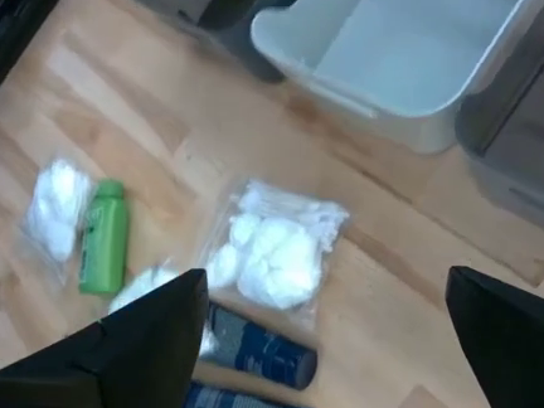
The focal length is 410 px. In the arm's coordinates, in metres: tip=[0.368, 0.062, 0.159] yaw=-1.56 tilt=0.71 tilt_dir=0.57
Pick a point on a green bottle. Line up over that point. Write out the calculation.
Green bottle: at (103, 236)
Where the gripper would land: (428, 306)
Error right in the picture ≈ -0.245 m
Error up in the picture ≈ 0.059 m
Picture right, in the arm's axes = (cos(yaw), sin(yaw)) = (cos(-1.56), sin(-1.56)) = (0.011, -1.000)
Picture up, in the arm's axes = (-sin(yaw), cos(yaw)) = (1.000, 0.011)
Move = error right × picture right + error up × picture up = -0.245 × (0.011, -1.000) + 0.059 × (1.000, 0.011) = (0.056, 0.246) m
Target = tip + move = (0.368, 0.062) + (0.056, 0.246) = (0.424, 0.308) m
Length of the move = √(0.056² + 0.246²) = 0.252 m
Lined up before the move (within 0.02 m)? 0.252 ≥ 0.02, so no
